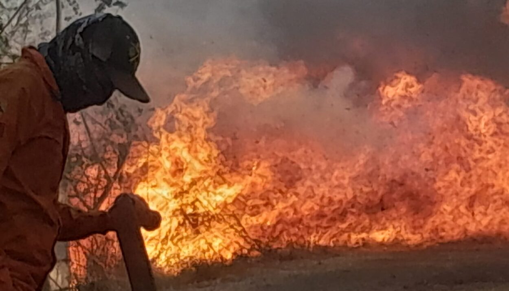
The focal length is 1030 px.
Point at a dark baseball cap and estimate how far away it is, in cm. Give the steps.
Pixel: (118, 53)
Edges: (102, 18), (142, 102)
Size in pixels = √((142 - 102)² + (102 - 18)²) = 93 px
True size ≈ 22.3 cm
Distance = focal length · true size / size in pixels = 1030 · 22.3 / 93 = 247.0 cm
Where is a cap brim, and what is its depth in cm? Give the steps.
Pixel: (128, 85)
Edges: (109, 69), (149, 101)
Size in pixels = √((149 - 109)² + (101 - 69)²) = 51 px
True size ≈ 12.4 cm
Distance = focal length · true size / size in pixels = 1030 · 12.4 / 51 = 250.4 cm
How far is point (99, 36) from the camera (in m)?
2.418
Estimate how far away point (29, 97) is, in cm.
223.0
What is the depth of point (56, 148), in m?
2.371
